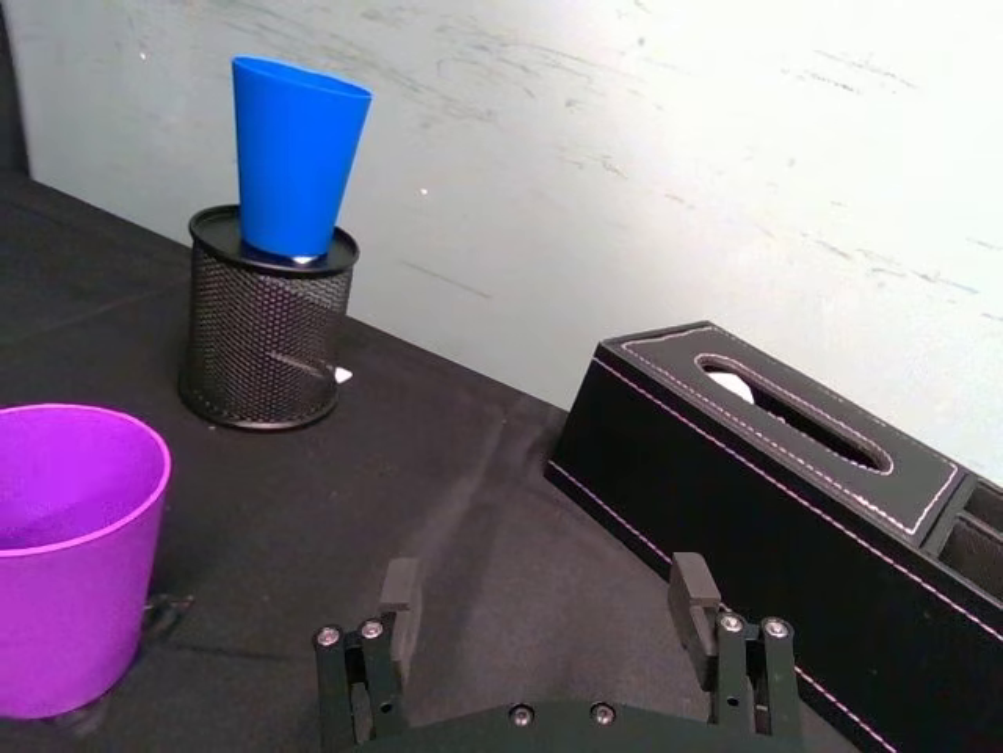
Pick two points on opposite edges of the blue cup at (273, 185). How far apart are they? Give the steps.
Real span ≈ 9.5 cm
Opposite edges: (256, 249), (305, 69)
Span in the image = √((305 − 256)² + (249 − 69)²) = 187 px
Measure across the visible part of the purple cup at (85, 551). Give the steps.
Real span ≈ 9.4 cm
Opposite edges: (85, 407), (85, 705)
Span in the image = 705 − 407 = 298 px
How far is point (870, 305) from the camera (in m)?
0.598
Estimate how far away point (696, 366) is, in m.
0.345
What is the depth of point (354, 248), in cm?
33.6
